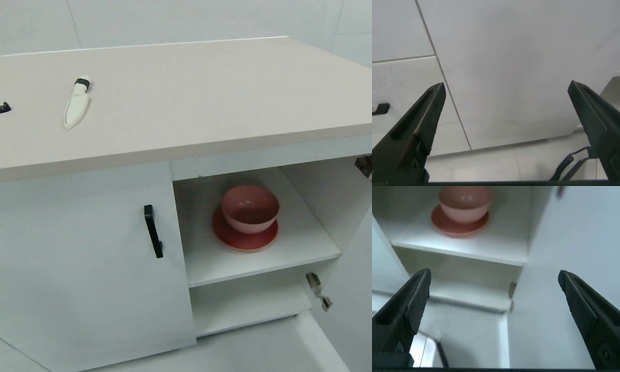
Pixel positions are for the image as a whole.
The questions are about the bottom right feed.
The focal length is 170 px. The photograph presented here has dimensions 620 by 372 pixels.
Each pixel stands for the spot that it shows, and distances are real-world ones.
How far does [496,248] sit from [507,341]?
0.439 m

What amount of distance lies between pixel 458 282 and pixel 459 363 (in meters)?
0.326

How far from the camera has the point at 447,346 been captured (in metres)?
0.686

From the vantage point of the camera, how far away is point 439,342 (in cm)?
69.4

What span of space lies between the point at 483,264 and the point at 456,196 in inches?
13.34

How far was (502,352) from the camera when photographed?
2.284 ft

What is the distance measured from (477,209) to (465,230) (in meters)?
0.066

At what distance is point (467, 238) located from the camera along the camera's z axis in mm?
469

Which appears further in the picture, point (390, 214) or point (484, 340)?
point (484, 340)

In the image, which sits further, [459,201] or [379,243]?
[459,201]

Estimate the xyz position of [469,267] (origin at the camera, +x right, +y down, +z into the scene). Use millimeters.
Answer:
(-120, -53, 757)

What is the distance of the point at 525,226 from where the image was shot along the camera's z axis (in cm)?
52.6

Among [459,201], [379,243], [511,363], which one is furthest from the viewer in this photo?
[511,363]

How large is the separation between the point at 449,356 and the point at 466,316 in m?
0.184

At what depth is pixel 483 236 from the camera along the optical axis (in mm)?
480

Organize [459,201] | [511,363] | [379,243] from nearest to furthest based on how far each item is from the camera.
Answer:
[379,243]
[459,201]
[511,363]

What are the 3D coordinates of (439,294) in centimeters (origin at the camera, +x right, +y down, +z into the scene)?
(-23.3, 6.5, 67.4)

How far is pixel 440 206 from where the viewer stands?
50.5cm

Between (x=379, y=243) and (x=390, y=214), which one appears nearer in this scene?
(x=379, y=243)

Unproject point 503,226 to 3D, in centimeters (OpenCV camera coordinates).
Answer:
(2.1, -16.0, 51.6)

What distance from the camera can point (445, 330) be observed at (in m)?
0.721

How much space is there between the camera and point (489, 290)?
70.2 cm

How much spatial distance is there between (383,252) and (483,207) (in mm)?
283
